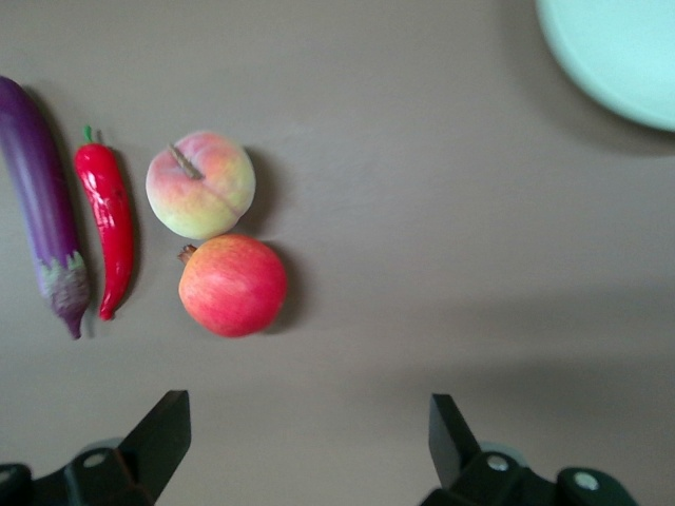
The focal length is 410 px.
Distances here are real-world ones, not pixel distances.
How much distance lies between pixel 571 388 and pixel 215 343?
0.290 meters

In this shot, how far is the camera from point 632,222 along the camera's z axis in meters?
0.288

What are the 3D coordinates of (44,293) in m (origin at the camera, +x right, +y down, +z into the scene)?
(-0.256, 0.034, 0.350)

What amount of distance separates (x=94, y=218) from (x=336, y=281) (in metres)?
0.237

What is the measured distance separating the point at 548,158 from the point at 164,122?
32.0 centimetres

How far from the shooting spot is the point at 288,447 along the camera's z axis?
1.154ft

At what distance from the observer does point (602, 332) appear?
0.296 meters

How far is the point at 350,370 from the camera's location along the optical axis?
13.28 inches

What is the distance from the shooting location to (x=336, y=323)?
0.338 m

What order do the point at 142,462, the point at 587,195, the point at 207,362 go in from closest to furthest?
the point at 142,462 < the point at 587,195 < the point at 207,362

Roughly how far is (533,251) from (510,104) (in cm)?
11.0

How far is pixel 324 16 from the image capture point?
0.328 m

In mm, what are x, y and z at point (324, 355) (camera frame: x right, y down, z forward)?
(-13, 85, 342)

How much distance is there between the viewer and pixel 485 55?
0.304 meters

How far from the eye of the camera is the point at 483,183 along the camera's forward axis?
30.9 cm

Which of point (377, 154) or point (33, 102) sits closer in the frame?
point (377, 154)

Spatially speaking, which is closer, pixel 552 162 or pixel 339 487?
pixel 552 162

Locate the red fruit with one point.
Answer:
(233, 286)
